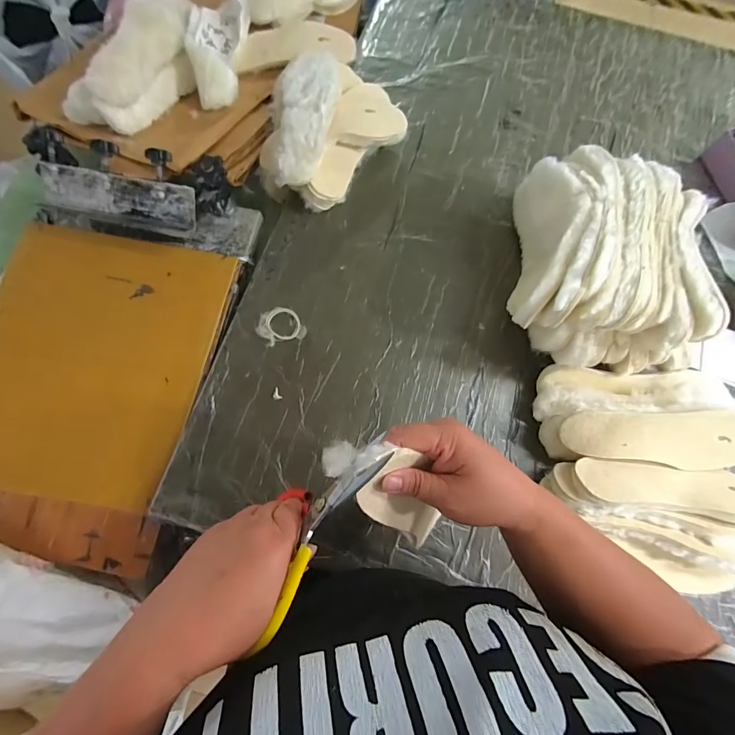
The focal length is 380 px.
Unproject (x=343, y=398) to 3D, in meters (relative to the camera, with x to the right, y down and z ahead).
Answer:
(-0.037, 0.046, 0.561)

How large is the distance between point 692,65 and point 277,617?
3.966ft

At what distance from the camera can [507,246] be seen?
66.2cm

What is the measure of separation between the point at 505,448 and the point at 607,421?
0.134 metres

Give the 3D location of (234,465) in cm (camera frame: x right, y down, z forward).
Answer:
(-18.3, 13.5, 51.3)

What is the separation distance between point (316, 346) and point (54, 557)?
17.64 inches

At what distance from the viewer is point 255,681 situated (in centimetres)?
21.7

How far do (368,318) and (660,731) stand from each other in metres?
0.505

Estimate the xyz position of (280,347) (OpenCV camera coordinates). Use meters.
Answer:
(-0.133, -0.030, 0.568)

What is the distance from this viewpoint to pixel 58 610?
464mm

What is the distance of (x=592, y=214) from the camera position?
48.3 cm

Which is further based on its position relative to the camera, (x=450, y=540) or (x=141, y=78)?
(x=141, y=78)

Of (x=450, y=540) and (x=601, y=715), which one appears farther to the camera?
(x=450, y=540)

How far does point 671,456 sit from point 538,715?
0.460 m

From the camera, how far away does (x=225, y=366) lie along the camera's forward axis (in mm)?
548

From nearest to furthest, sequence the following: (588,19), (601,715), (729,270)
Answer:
(601,715), (729,270), (588,19)

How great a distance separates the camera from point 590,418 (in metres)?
0.503

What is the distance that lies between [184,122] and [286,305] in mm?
364

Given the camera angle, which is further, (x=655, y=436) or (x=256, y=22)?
(x=256, y=22)

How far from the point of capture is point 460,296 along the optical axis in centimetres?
62.7

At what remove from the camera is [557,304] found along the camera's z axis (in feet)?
1.508

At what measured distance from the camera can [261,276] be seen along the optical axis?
23.40 inches

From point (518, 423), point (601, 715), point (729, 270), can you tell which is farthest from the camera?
point (729, 270)
